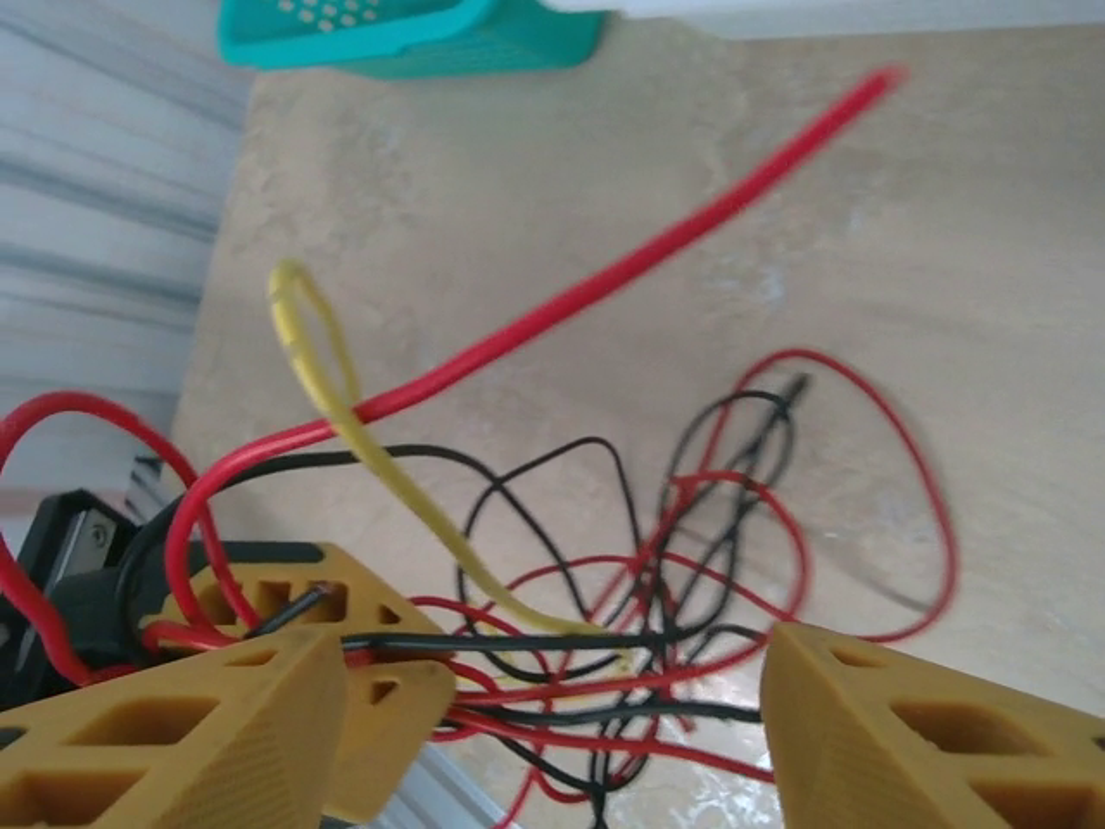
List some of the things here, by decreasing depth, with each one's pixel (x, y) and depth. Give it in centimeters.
1. red wire: [669, 518]; 32.4 cm
2. red wire: [156, 632]; 14.2 cm

